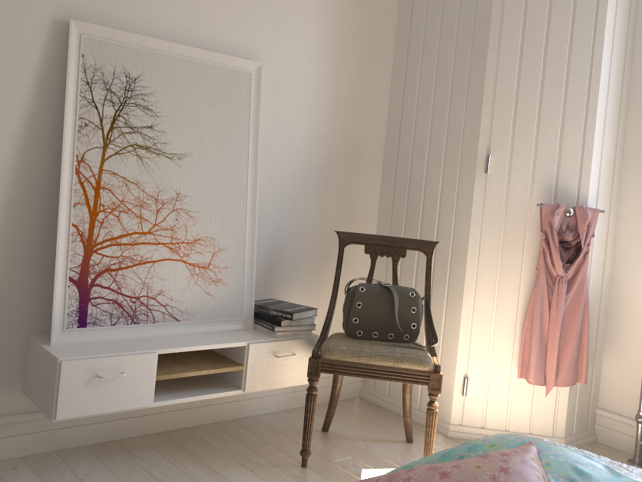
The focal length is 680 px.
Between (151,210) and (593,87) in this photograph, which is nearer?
(151,210)

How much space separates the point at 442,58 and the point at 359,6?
50cm

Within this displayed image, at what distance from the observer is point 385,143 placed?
11.6ft

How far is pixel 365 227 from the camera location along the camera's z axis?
3542 millimetres

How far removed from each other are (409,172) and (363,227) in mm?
373

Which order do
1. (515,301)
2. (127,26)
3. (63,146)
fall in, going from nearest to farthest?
(63,146)
(127,26)
(515,301)

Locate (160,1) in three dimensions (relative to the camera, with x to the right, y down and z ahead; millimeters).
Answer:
(-643, -956, 2657)

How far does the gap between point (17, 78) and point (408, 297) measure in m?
1.70

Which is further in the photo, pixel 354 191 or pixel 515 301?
pixel 354 191

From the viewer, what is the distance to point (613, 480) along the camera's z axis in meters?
1.27

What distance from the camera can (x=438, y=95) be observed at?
3.28 m

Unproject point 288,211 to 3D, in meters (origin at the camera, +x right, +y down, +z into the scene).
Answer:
(-0.15, -0.14, 3.20)

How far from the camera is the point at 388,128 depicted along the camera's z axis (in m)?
3.54

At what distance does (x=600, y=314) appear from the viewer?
3255mm

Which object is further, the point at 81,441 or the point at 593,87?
the point at 593,87

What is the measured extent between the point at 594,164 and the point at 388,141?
1022 millimetres

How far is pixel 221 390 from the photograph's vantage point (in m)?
2.73

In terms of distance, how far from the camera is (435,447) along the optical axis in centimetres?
305

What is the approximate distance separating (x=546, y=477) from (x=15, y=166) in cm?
202

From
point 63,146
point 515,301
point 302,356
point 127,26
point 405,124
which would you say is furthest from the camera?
point 405,124

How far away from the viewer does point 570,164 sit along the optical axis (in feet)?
10.0

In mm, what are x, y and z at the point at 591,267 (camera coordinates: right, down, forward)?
(1257, 120, 3151)

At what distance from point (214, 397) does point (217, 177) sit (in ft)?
2.89
